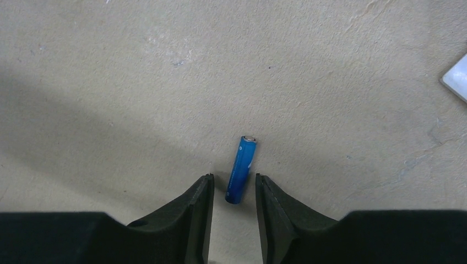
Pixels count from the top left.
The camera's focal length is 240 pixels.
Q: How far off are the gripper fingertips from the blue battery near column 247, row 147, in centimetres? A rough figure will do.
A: 2 cm
